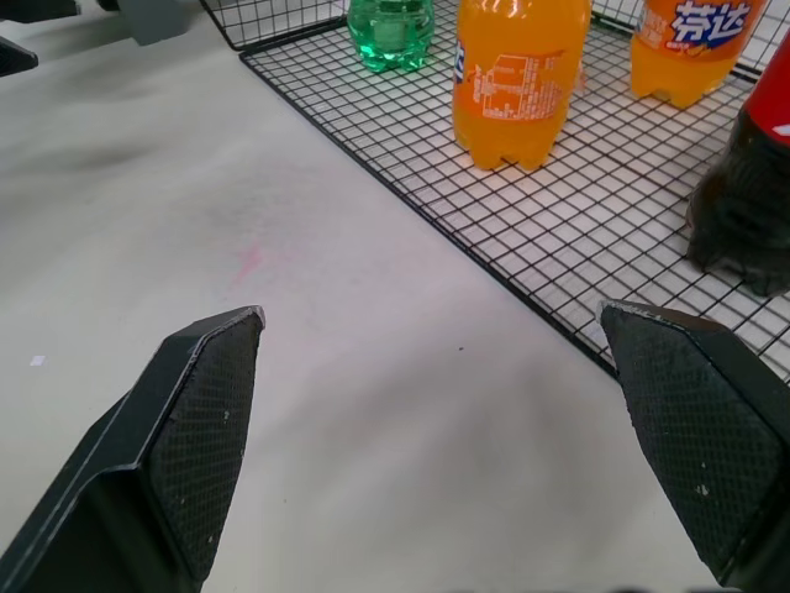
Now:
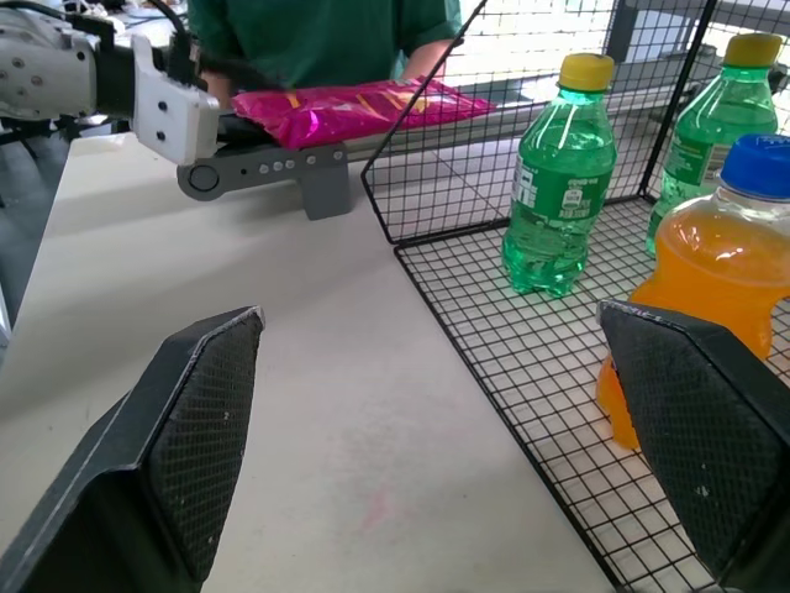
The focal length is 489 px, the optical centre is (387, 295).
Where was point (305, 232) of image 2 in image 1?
[139, 56]
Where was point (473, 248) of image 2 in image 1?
[325, 45]
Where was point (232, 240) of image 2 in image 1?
[53, 74]
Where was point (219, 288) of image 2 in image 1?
[46, 118]
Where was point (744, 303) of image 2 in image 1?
out of view
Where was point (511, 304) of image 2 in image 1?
[368, 82]
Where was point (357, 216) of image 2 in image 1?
[193, 33]
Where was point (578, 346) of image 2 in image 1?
[436, 104]
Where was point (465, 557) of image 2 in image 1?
[346, 271]
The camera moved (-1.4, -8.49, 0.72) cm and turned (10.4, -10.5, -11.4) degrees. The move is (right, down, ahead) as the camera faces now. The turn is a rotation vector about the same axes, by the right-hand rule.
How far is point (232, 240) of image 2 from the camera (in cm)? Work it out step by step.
Match in image 1: (53, 74)
Lens distortion: small
With the camera's turn undone = (53, 74) rotated by (-10.4, 10.5, 11.4) degrees = (220, 144)
Disparity in y = 144 - 240 = -96 px
Pixels from centre = 144 - 295 = -151 px
Depth = (focal length * move down - pixels from centre * move ahead) / disparity = (489 * (-8.49) - (-151) * 0.72) / (-96) = (-4151.61 - (-108.72)) / (-96) = -4042.89 / (-96) = 42.1 cm
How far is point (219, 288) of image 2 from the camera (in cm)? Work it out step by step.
Match in image 1: (46, 118)
Lens distortion: small
With the camera's turn undone = (46, 118) rotated by (-10.4, 10.5, 11.4) degrees = (205, 178)
Disparity in y = 178 - 288 = -110 px
Pixels from centre = 178 - 295 = -117 px
Depth = (focal length * move down - pixels from centre * move ahead) / disparity = (489 * (-8.49) - (-117) * 0.72) / (-110) = (-4151.61 - (-84.24)) / (-110) = -4067.37 / (-110) = 37.0 cm
